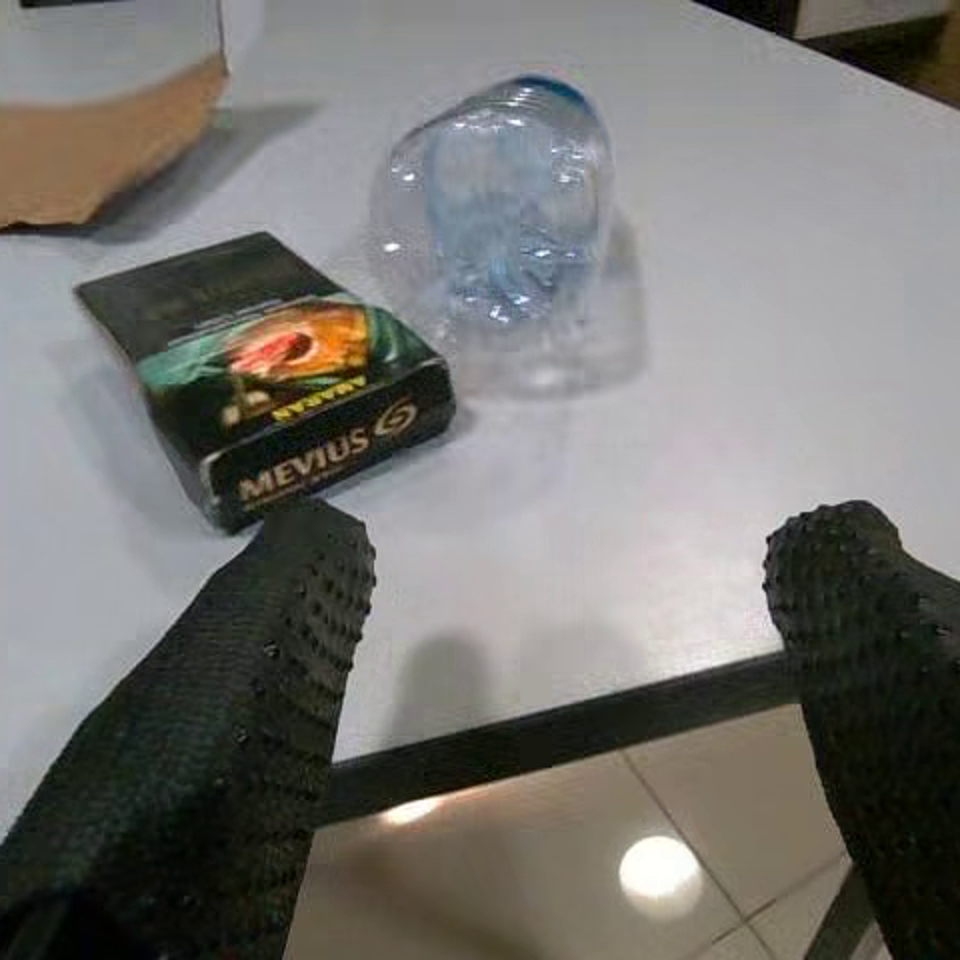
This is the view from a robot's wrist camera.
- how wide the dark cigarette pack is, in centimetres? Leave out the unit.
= 5.6
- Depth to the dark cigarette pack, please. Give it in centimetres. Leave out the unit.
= 17.5
